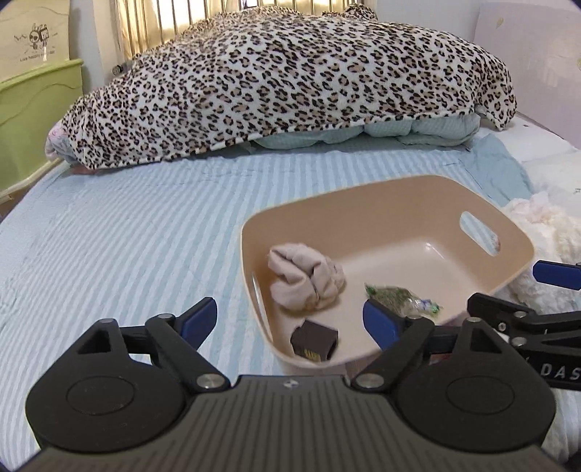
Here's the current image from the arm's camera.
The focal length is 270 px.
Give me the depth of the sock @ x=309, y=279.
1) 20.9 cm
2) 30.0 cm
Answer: 2
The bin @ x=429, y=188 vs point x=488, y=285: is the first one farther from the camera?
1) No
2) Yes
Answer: 2
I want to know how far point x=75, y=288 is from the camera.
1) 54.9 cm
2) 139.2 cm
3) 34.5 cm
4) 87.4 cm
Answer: 3
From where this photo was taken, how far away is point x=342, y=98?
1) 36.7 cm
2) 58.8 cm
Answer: 2
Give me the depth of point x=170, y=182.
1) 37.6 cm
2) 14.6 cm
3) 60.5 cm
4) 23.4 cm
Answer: 3
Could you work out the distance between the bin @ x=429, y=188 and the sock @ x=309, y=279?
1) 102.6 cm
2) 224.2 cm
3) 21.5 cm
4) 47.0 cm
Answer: 3
